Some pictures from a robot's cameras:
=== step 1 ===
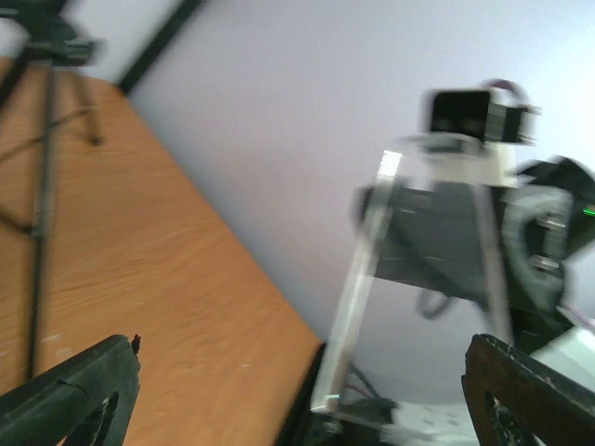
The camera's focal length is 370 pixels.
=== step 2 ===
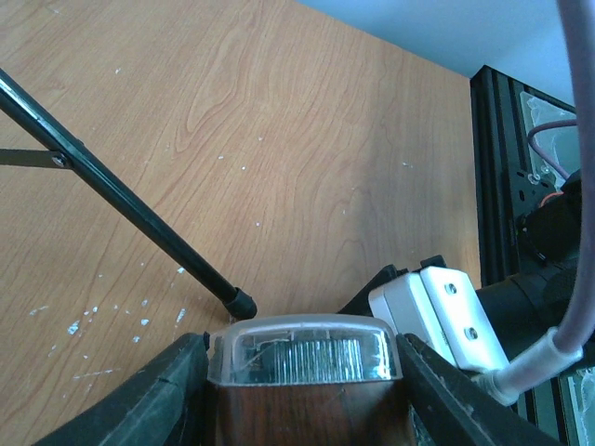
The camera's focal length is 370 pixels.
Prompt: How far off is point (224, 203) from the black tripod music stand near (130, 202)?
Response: 0.123 m.

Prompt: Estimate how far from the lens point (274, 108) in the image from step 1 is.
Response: 0.735 m.

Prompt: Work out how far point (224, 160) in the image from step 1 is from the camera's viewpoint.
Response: 0.785 m.

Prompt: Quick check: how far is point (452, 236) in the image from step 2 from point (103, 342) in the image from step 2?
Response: 0.325 m.

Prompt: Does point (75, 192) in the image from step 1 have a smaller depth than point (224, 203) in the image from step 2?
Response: No.

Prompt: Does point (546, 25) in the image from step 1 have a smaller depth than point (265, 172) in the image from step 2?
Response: No.

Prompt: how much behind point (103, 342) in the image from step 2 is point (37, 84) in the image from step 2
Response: 0.081 m.

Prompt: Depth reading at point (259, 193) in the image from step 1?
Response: 0.774 m.

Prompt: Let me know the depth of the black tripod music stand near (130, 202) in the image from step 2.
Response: 0.196 m.

